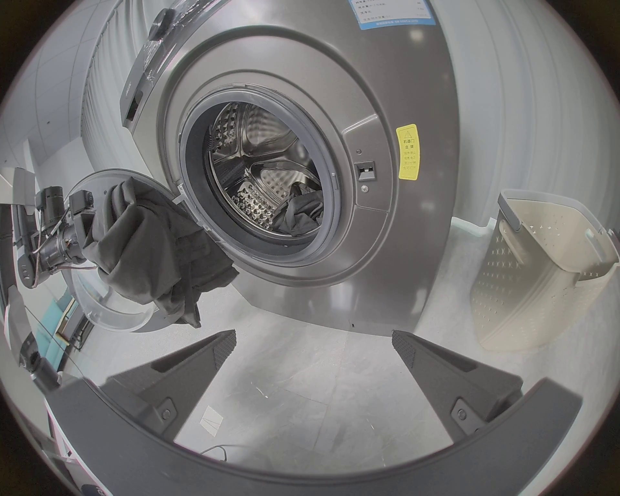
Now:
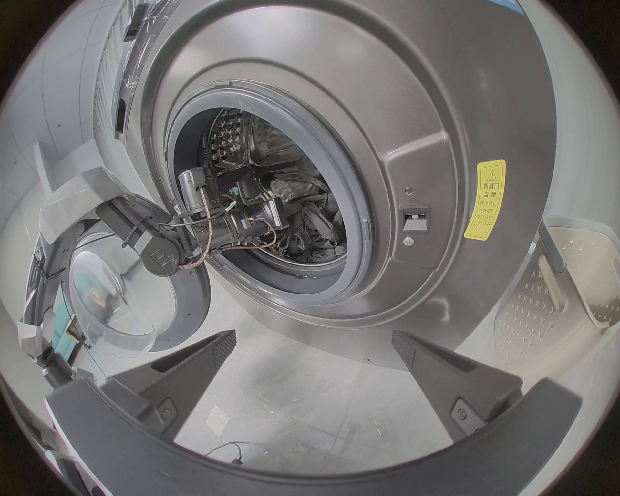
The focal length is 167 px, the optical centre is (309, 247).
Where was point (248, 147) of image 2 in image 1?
[240, 139]
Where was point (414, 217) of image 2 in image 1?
[366, 170]
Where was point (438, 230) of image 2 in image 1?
[382, 177]
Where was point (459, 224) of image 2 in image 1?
[395, 170]
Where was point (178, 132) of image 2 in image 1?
[194, 118]
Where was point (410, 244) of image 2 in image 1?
[366, 191]
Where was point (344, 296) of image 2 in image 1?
[324, 249]
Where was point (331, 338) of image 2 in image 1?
[317, 305]
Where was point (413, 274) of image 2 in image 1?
[373, 218]
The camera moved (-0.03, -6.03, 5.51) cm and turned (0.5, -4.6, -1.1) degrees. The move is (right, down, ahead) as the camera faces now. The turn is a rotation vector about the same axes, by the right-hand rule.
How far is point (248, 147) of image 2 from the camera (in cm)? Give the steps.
In image 1: (240, 139)
Lens distortion: too large to triangulate
Estimated depth: about 45.5 cm
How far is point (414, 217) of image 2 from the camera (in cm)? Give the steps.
In image 1: (366, 170)
Lens distortion: too large to triangulate
Estimated depth: about 11.0 cm
